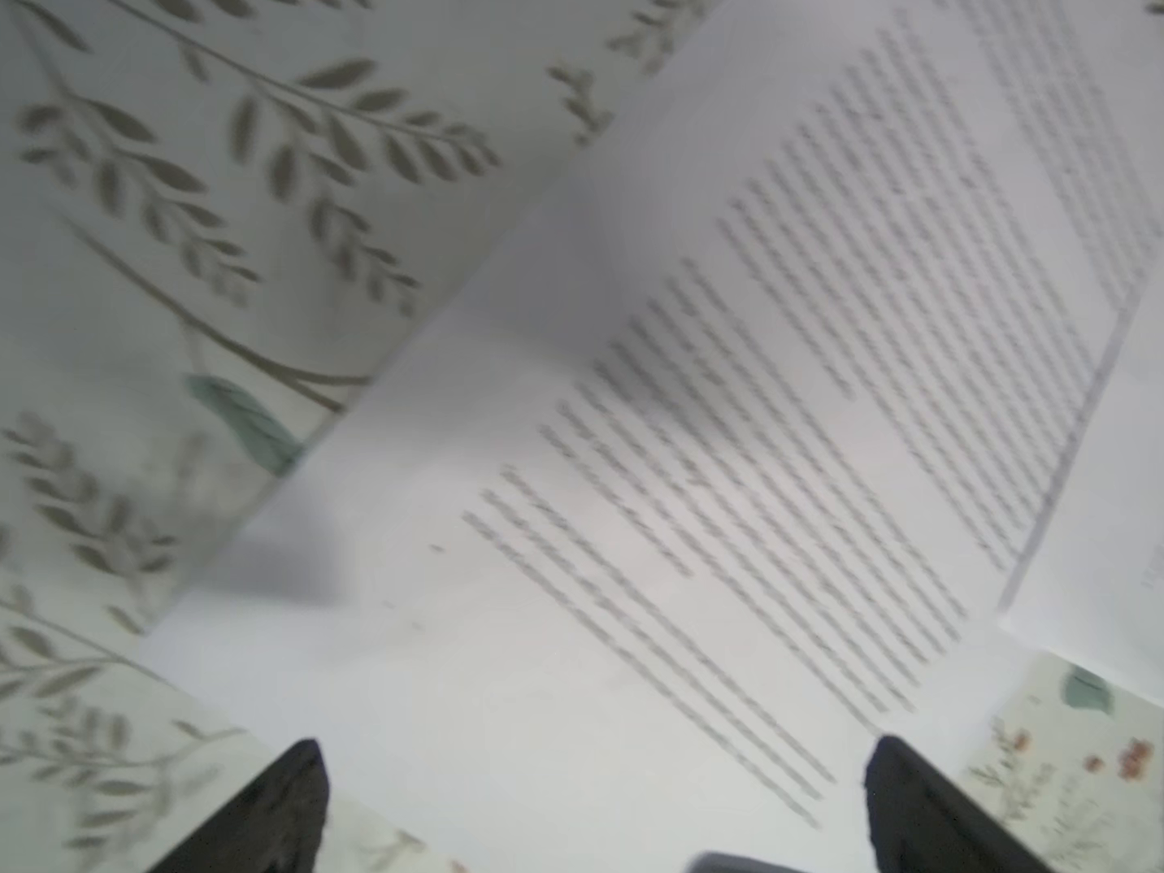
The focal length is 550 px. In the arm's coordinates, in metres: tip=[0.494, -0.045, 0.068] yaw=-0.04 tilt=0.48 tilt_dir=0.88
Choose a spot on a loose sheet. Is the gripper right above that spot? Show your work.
Loose sheet: at (658, 475)
Where the gripper would land: (536, 662)
Gap right in the image ≈ 0.031 m
Gap up in the image ≈ 0.041 m
Image right, in the arm's axes = (cos(yaw), sin(yaw)) = (cos(-0.04), sin(-0.04)) = (0.999, -0.040)
Image up, in the arm's axes = (-sin(yaw), cos(yaw)) = (0.040, 0.999)
Move = gap right · image right + gap up · image up = 0.031 · (0.999, -0.040) + 0.041 · (0.040, 0.999) = (0.033, 0.040) m
Goal = tip + move = (0.494, -0.045) + (0.033, 0.040) = (0.527, -0.005) m
Length of the move = √(0.033² + 0.040²) = 0.052 m
Lined up (within 0.02 m)? 0.052 ≥ 0.02, so no
